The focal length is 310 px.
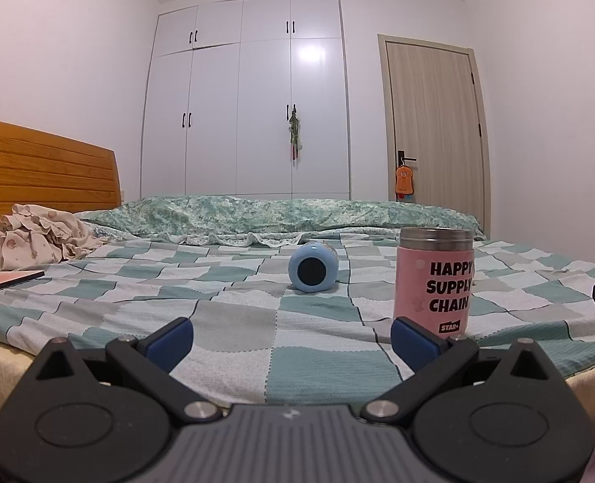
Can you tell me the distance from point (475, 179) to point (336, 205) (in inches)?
69.62

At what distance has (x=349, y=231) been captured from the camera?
1.121 metres

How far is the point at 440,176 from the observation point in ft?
7.599

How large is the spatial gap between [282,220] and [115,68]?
195.5 centimetres

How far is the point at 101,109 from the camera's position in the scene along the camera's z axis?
1.773 m

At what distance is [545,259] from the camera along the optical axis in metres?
0.612

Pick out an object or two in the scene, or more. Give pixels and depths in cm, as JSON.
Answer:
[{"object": "pink cup", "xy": [434, 280], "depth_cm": 26.6}, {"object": "wooden headboard", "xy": [37, 174], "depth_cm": 113.7}, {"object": "light blue cup", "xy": [312, 268], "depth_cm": 49.9}, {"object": "folded green quilt", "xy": [278, 215], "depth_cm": 123.6}]

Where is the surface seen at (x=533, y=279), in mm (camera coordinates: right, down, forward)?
(455, 72, 470)

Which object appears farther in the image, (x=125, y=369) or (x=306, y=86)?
(x=306, y=86)

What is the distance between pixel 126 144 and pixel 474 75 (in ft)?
10.177

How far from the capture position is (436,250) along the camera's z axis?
0.267 metres

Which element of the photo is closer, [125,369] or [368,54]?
[125,369]

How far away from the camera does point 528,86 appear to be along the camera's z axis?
158.6 centimetres

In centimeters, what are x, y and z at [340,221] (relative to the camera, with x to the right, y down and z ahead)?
(16.2, -7.7, 116.5)

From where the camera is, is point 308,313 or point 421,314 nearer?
point 421,314

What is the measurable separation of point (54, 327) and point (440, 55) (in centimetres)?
307.1

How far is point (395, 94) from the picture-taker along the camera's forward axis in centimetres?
227.6

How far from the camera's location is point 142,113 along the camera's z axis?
2361 mm
